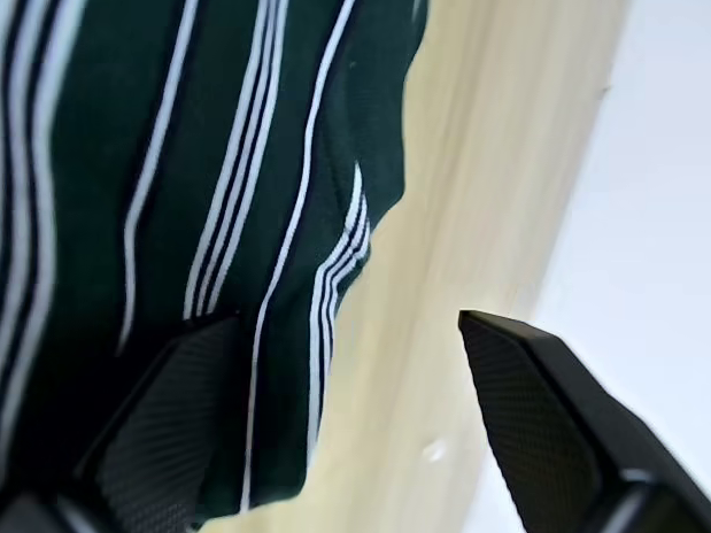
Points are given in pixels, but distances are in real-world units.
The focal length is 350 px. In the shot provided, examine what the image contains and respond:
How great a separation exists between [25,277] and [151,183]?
0.03 meters

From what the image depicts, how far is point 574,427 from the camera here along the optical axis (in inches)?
2.13

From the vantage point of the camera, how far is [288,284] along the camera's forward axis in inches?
4.33

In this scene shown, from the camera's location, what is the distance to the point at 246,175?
9.1 centimetres

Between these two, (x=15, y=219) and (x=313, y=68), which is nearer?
(x=15, y=219)

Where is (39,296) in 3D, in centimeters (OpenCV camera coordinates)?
(-5.9, 0.6, 6.4)

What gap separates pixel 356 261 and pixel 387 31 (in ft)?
0.25

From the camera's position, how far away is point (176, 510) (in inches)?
2.62

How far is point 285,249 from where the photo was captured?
4.20 inches

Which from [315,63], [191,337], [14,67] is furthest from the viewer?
[315,63]

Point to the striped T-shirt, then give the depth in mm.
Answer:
(156,162), 71 mm

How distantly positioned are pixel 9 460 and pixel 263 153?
8.4 cm

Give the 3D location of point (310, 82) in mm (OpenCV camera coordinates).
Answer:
(-12, -50, 99)

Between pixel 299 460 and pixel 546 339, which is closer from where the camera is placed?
pixel 546 339

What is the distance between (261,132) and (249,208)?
19 mm

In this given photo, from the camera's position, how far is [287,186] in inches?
4.03

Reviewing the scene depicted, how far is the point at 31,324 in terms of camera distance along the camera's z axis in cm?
6.2

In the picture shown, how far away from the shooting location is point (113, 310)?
71mm
